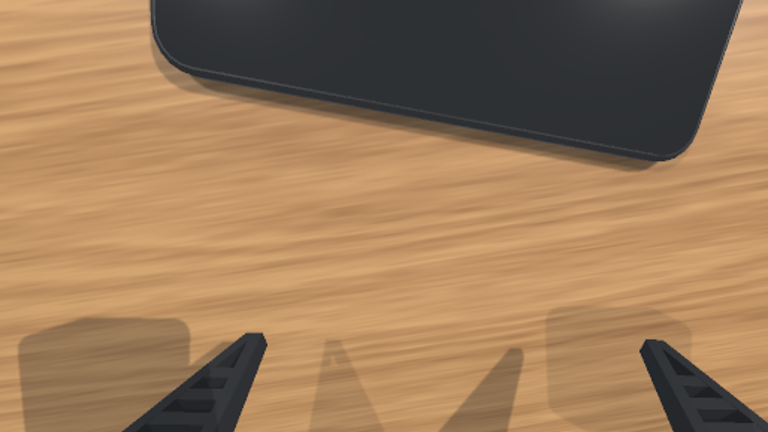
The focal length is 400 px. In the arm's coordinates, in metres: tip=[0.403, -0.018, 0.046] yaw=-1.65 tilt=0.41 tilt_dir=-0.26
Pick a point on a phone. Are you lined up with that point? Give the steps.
Phone: at (465, 15)
Where the gripper would land: (442, 294)
Offset right in the picture: about 0.005 m
Offset up in the picture: about 0.081 m
Picture right, in the arm's axes = (cos(yaw), sin(yaw)) = (cos(-1.65), sin(-1.65)) = (-0.079, -0.997)
Picture up, in the arm's axes = (-sin(yaw), cos(yaw)) = (0.997, -0.079)
Move = offset right * picture right + offset up * picture up = 0.005 * (-0.079, -0.997) + 0.081 * (0.997, -0.079) = (0.080, -0.011) m
Goal = tip + move = (0.403, -0.018) + (0.080, -0.011) = (0.483, -0.029) m
Length of the move = sqrt(0.080^2 + (-0.011)^2) = 0.081 m
Lined up (within 0.02 m)? 0.081 >= 0.02, so no
